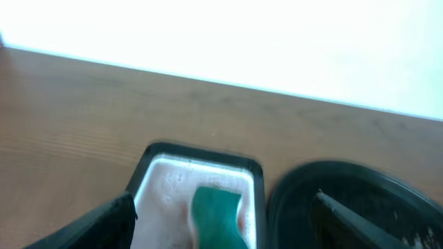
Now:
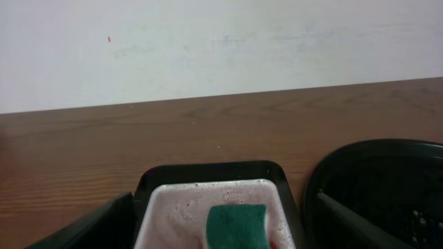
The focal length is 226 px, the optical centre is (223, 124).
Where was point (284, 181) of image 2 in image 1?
[260, 178]
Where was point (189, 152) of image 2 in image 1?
[187, 133]
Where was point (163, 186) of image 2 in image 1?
[161, 158]
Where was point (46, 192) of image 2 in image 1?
[58, 139]
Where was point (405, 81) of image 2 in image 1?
[389, 113]
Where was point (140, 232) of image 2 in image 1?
[138, 193]
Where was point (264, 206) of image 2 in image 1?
[240, 195]
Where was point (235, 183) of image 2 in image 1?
[221, 171]
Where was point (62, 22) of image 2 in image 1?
out of view
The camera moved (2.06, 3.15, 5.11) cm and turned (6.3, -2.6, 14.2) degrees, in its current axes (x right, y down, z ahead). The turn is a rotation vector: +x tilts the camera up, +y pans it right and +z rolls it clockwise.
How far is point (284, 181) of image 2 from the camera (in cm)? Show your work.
Same point in image 1: (260, 178)
Lens distortion: small
With the camera's turn undone = (260, 178) rotated by (-6.3, 2.6, -14.2) degrees = (288, 193)
Disparity in y = 193 - 181 = 12 px
Pixels from centre = 193 - 124 = 69 px
Depth = (focal length * move down - pixels from centre * move ahead) / disparity = (226 * 3.15 - 69 * 5.11) / 12 = (711.9 - 352.59) / 12 = 359.31 / 12 = 29.9 cm
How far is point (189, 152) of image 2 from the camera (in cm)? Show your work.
Same point in image 1: (187, 133)
Lens distortion: small
With the camera's turn undone = (187, 133) rotated by (-6.3, 2.6, -14.2) degrees = (203, 165)
Disparity in x = 203 - 189 = 14 px
Pixels from centre = 203 - 223 = -20 px
Depth = (focal length * move right - pixels from centre * move ahead) / disparity = (226 * 2.06 - (-20) * 5.11) / 14 = (465.56 - (-102.2)) / 14 = 567.76 / 14 = 40.6 cm
